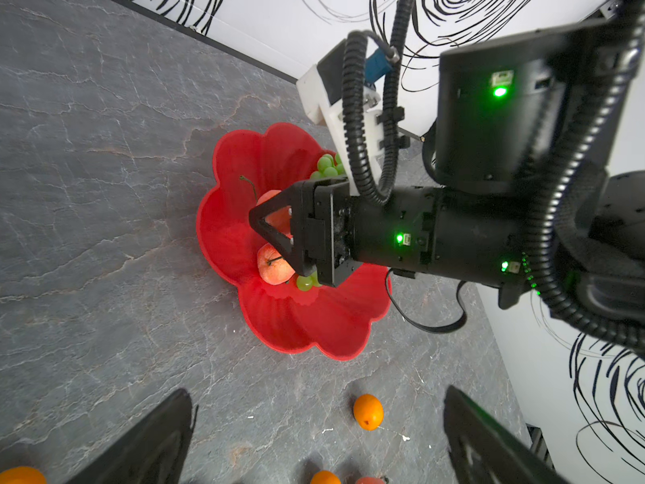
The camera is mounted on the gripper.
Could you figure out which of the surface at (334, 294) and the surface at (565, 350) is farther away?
The surface at (565, 350) is more distant.

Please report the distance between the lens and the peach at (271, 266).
26.5 centimetres.

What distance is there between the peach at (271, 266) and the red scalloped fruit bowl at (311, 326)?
About 7.5 centimetres.

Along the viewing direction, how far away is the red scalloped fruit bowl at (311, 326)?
Depth: 28.5 centimetres.

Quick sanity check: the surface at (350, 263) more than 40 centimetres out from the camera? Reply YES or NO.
NO

